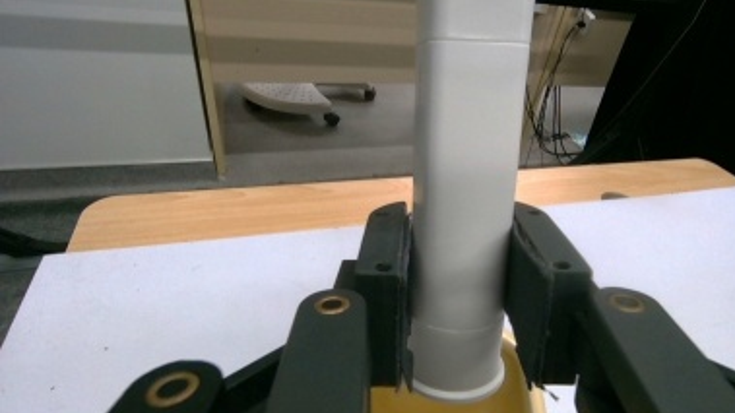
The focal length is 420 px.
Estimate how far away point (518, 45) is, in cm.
7.9
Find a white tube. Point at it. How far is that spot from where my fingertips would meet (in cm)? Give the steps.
Where the fingertips would meet: pixel (447, 241), depth ~ 11.4 cm
White tube: pixel (476, 18), depth ~ 7.7 cm
Ahead = object depth - fingertip depth = 7.7 - 11.4 = -3.7 cm
Right of the fingertips ~ 0.2 cm
Down from the fingertips ~ -4.3 cm
Total distance = sqrt(ahead**2 + right**2 + down**2) = sqrt((-3.7)**2 + 0.2**2 + (-4.3)**2) = 5.7 cm
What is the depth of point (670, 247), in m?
0.41
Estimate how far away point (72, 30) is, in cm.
101.8
